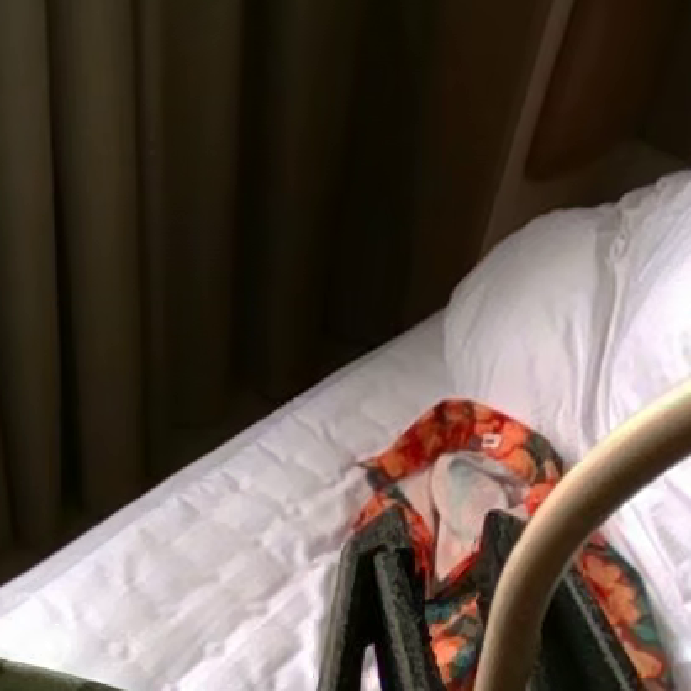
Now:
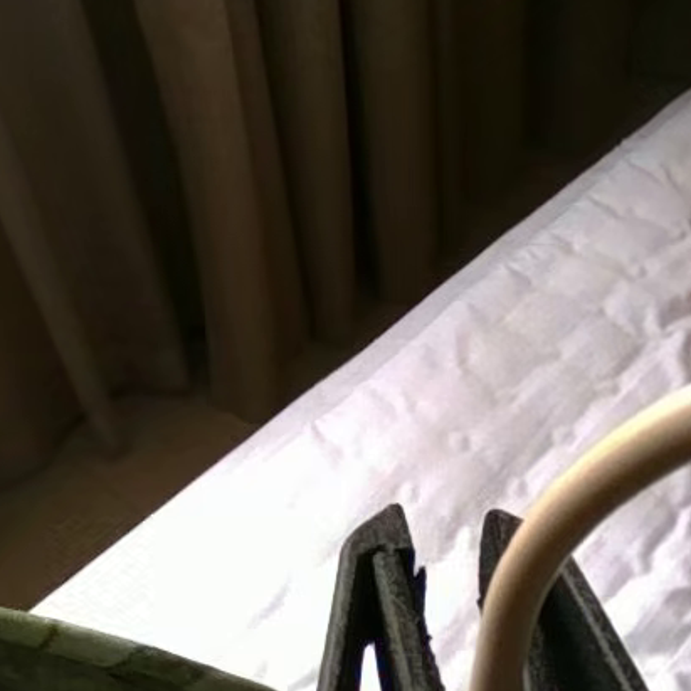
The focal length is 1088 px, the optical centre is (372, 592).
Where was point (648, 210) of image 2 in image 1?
[306, 460]
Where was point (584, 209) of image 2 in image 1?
[252, 453]
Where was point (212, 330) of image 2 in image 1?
out of view
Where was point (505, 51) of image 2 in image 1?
[212, 306]
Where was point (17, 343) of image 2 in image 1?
out of view
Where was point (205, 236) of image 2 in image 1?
out of view
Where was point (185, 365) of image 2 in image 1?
out of view
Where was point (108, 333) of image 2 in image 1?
out of view
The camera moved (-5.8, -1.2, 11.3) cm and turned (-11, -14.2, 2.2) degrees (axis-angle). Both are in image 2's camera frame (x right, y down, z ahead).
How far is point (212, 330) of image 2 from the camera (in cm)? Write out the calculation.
Match in image 1: out of view, so can't triangulate
Depth ≈ 182.4 cm
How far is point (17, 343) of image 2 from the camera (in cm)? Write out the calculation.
Match in image 1: out of view, so can't triangulate
Depth ≈ 188.6 cm
